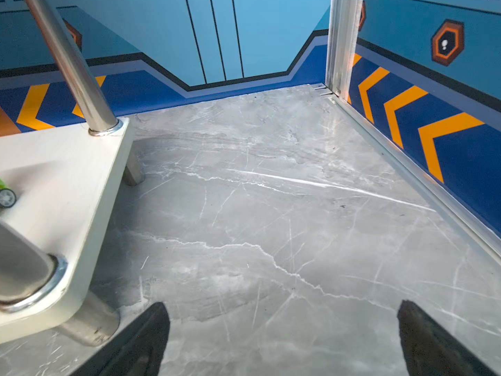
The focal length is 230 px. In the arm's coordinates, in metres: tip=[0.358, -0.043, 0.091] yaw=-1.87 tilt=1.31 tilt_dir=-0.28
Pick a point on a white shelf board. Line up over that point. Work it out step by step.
White shelf board: pixel (60, 167)
Going straight down, the gripper lands at: (285, 367)
Gap right in the picture ≈ -0.182 m
Gap up in the picture ≈ 0.115 m
Picture right, in the arm's axes = (cos(yaw), sin(yaw)) = (cos(-1.87), sin(-1.87)) = (-0.295, -0.956)
Picture up, in the arm's axes = (-sin(yaw), cos(yaw)) = (0.956, -0.295)
Move = gap right · picture right + gap up · picture up = -0.182 · (-0.295, -0.956) + 0.115 · (0.956, -0.295) = (0.164, 0.140) m
New position = tip + move = (0.358, -0.043) + (0.164, 0.140) = (0.522, 0.097) m
Length of the move = √(0.164² + 0.140²) = 0.216 m
Lined up before the move (within 0.02 m)? 0.216 ≥ 0.02, so no
